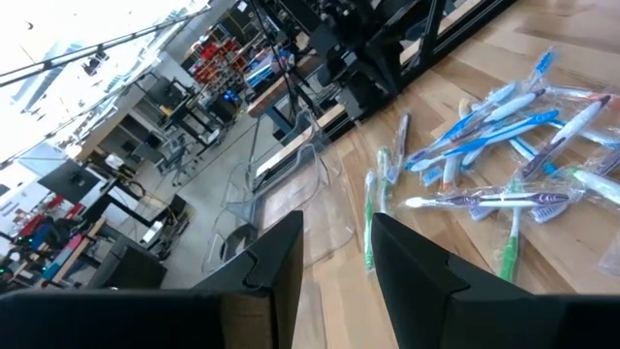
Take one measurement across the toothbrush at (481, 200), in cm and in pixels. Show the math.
Physical span ≈ 18.2 cm
Edges: (405, 203), (569, 198)
Apparent span = √((569 − 405)² + (203 − 198)²) = 164 px
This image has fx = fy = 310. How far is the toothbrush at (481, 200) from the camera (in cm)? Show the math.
Depth = focal length × physical span ÷ apparent span = 310 × 18.2 ÷ 164 = 34.4 cm
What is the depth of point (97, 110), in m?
5.319
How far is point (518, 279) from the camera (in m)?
0.291
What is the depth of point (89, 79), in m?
5.206
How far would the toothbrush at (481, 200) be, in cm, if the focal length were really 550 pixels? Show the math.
Depth = focal length × physical span ÷ apparent span = 550 × 18.2 ÷ 164 = 61.0 cm
